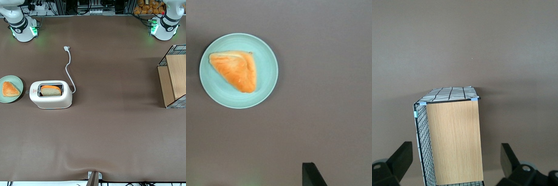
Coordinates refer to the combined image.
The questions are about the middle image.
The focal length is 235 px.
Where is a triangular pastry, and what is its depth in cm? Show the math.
Location: (236, 70)
Edges: (218, 71), (256, 71)
Size in pixels = 256 - 218 = 38 px
Physical size ≈ 9.4 cm
Depth = focal length · physical size / size in pixels = 235 · 9.4 / 38 = 58.1 cm
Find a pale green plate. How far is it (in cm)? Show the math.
Location: (267, 87)
Edges: (199, 70), (278, 70)
Size in pixels = 278 - 199 = 79 px
Physical size ≈ 19.9 cm
Depth = focal length · physical size / size in pixels = 235 · 19.9 / 79 = 59.2 cm
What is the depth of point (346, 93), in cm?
64.0
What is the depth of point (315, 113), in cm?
65.7
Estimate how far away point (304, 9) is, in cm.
57.1
